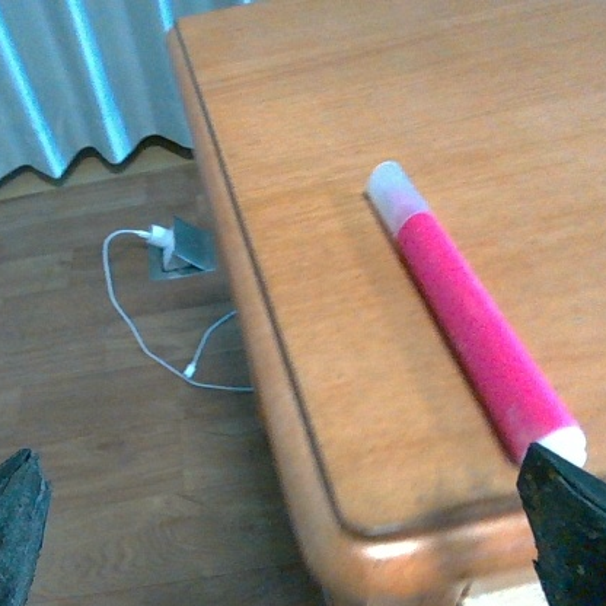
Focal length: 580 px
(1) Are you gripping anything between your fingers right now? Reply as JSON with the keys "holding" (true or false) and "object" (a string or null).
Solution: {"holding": false, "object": null}
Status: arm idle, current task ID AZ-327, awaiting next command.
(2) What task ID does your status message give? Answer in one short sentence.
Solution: The current task ID is AZ-327.
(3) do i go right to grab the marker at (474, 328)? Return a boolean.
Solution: True
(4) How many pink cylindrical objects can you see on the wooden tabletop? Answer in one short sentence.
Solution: There is one pink cylindrical object on the tabletop.
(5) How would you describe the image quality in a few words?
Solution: Grainy and slightly soft
